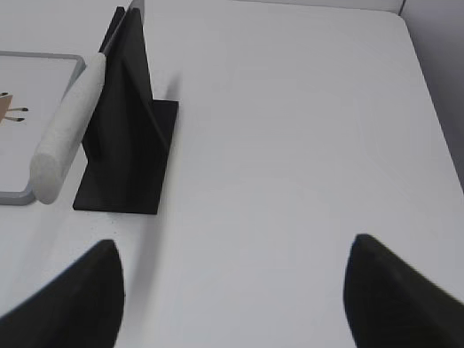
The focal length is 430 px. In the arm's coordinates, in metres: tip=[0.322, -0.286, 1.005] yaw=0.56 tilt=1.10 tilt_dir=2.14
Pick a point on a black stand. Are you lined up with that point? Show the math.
Black stand: at (129, 118)
Where the gripper would land if it went straight down: below the picture
Offset right in the picture ~ -0.096 m
Offset up in the picture ~ 0.240 m
Picture right, in the arm's axes = (cos(yaw), sin(yaw)) = (cos(0.56), sin(0.56)) = (0.847, 0.531)
Picture up, in the arm's axes = (-sin(yaw), cos(yaw)) = (-0.531, 0.847)
Move = offset right * picture right + offset up * picture up = -0.096 * (0.847, 0.531) + 0.240 * (-0.531, 0.847) = (-0.209, 0.152) m
Target = tip + move = (0.322, -0.286) + (-0.209, 0.152) = (0.113, -0.134) m
Length of the move = sqrt((-0.209)**2 + 0.152**2) = 0.258 m
Lined up (within 0.02 m)? 0.258 >= 0.02, so no
